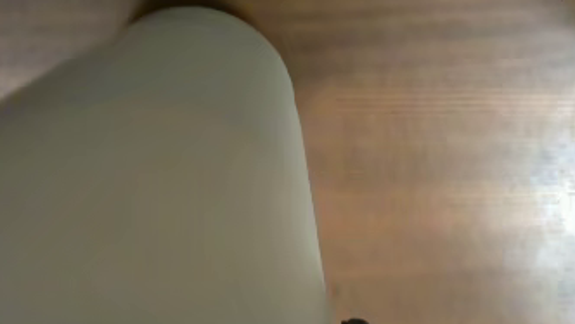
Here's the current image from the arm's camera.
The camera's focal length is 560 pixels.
From the camera, how far is the spot at (x=482, y=30)?
[a] 20.1 cm
[b] 10.3 cm
=> a
Checking: how far is the spot at (x=516, y=239) from the spot at (x=373, y=4)?
[a] 28.0 cm
[b] 19.3 cm
[c] 13.2 cm
[d] 9.1 cm
=> c
In this image, is the spot at (x=373, y=4) over 40 cm away from the camera?
[a] No
[b] Yes
=> a
Next: the spot at (x=213, y=18) or the spot at (x=497, y=295), which is closer to the camera?
[a] the spot at (x=497, y=295)
[b] the spot at (x=213, y=18)
=> b
What's the depth of the spot at (x=478, y=61) in this frame?
[a] 20.8 cm
[b] 40.9 cm
=> a
The spot at (x=516, y=239) or the spot at (x=7, y=77): which one is farther away from the camera?
[a] the spot at (x=516, y=239)
[b] the spot at (x=7, y=77)
=> a
Distance between the spot at (x=482, y=30) and the spot at (x=213, y=18) please
[a] 9.7 cm
[b] 90.4 cm
[c] 20.4 cm
[d] 43.0 cm
=> a
